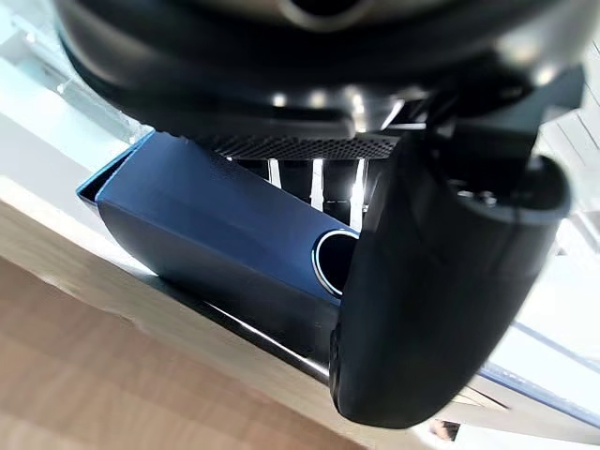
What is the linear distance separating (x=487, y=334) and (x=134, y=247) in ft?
0.34

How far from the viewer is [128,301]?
0.12 metres

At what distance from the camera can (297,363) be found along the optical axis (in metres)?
0.12

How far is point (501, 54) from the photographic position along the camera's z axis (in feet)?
0.13

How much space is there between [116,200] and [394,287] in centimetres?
8.4

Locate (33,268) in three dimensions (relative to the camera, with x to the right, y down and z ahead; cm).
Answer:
(-12.4, 1.3, 12.3)

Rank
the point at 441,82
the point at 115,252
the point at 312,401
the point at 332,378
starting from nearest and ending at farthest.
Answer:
the point at 441,82 → the point at 332,378 → the point at 115,252 → the point at 312,401

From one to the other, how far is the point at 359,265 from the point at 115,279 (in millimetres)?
101

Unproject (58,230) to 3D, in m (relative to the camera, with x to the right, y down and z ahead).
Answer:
(-0.089, -0.003, 0.098)

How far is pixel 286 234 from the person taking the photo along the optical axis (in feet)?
0.31

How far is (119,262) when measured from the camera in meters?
0.10

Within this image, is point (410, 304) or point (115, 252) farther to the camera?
point (115, 252)

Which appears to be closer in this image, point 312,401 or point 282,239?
point 282,239

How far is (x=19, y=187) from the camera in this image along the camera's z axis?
0.10 metres

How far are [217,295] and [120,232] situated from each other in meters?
0.04

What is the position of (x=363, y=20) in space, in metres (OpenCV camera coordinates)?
(0.007, -0.030, 0.038)

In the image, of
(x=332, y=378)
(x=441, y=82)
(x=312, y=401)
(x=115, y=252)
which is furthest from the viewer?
(x=312, y=401)

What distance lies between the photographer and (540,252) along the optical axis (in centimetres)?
4.4

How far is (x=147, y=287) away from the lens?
108 mm

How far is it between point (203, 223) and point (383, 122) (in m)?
0.06

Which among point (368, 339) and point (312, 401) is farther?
point (312, 401)

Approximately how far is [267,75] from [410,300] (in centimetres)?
4.7

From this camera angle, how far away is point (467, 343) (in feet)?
0.17
